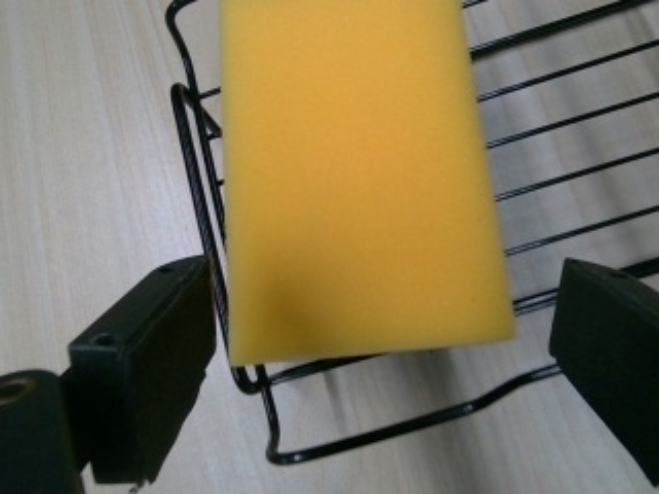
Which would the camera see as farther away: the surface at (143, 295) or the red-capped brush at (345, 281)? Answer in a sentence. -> I'd need a view that shows the red-capped brush, and this one doesn't.
What is the depth value of the sponge at (357, 175)? Roughly is fine. Answer in a sentence. -> Looking through the camera, the sponge at (357, 175) is about 10 cm away.
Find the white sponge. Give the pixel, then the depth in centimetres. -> This image doesn't seem to have a white sponge in it.
